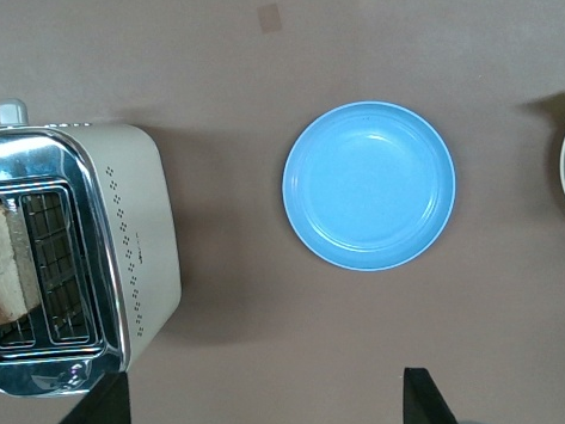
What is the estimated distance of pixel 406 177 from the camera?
541 millimetres

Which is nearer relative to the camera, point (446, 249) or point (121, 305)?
point (121, 305)

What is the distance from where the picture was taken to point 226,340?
615 mm

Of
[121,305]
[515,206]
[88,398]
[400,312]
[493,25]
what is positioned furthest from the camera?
[400,312]

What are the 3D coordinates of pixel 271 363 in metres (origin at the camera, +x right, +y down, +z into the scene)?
(-0.014, 0.200, 0.616)

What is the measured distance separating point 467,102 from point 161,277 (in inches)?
15.81

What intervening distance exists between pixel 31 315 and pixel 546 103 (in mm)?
584

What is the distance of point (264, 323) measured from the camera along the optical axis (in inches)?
23.81

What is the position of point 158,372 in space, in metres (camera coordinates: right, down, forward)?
(-0.167, 0.216, 0.633)

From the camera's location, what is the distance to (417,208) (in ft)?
1.791

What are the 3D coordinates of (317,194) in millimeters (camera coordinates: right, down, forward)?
(42, -22, 552)

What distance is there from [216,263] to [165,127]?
0.180 m

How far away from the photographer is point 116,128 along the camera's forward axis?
0.506m

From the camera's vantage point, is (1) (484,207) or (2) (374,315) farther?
(2) (374,315)

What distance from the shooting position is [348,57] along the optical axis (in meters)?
0.528

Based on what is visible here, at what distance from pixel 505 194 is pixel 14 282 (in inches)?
20.60

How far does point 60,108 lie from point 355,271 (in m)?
0.416

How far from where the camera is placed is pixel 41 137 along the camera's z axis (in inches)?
15.34

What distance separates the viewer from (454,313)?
0.579 metres

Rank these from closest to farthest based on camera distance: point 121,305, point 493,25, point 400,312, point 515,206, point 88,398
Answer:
1. point 88,398
2. point 121,305
3. point 493,25
4. point 515,206
5. point 400,312

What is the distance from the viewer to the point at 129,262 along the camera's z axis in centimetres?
44.1

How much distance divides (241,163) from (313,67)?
14.1 centimetres

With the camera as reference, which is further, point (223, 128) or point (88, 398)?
point (223, 128)
